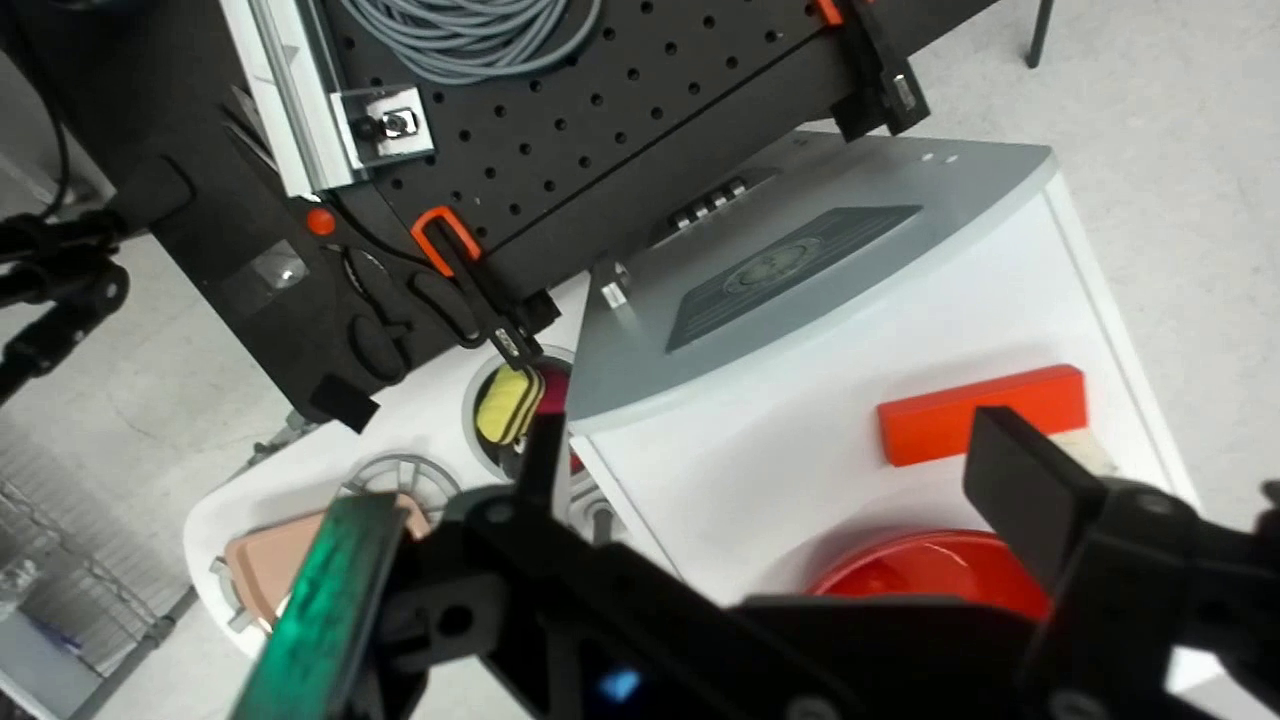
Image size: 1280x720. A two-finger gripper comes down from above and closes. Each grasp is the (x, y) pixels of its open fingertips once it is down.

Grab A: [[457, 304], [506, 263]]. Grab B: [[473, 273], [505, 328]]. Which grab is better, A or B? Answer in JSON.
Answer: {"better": "A", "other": "too_narrow"}

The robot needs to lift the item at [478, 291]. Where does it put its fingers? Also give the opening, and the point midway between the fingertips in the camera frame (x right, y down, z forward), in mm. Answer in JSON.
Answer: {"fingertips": [[463, 299], [502, 270]], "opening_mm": 32, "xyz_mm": [-96, -46, 452]}

